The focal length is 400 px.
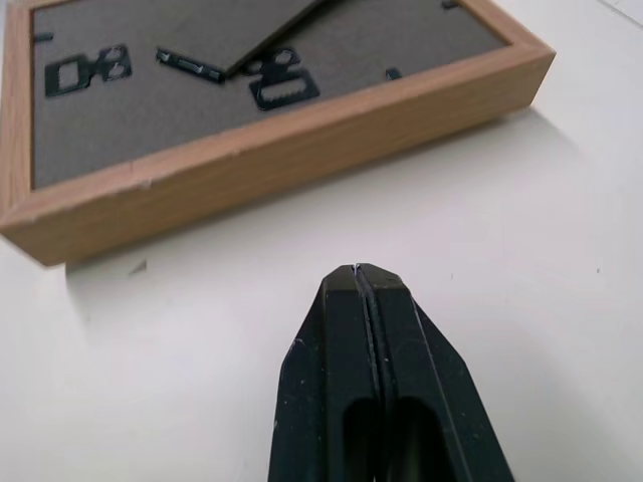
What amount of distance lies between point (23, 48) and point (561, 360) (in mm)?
212

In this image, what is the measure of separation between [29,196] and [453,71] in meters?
0.13

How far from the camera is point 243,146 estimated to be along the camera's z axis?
0.11 m

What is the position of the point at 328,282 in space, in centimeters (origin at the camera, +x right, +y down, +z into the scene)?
(0.2, 0.9, 8.3)

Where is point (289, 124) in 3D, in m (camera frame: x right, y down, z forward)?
(-0.008, -0.035, 0.118)

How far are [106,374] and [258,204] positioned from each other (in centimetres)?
6.6

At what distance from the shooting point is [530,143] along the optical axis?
0.469 ft

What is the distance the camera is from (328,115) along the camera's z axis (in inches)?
4.68

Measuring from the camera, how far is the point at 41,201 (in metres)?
0.11

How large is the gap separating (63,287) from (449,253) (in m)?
0.12

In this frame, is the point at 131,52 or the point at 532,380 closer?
the point at 532,380

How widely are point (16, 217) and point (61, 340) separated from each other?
3.6 cm

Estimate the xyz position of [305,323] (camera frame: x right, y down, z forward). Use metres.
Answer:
(-0.002, 0.016, 0.078)

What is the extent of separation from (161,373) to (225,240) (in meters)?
0.04

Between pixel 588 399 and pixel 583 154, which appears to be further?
pixel 583 154

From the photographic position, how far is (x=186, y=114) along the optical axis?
0.12 m

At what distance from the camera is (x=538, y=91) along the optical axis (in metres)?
0.16

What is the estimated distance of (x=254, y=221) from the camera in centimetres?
12.9

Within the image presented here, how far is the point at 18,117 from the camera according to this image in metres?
0.13

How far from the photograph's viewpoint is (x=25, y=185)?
0.360 ft
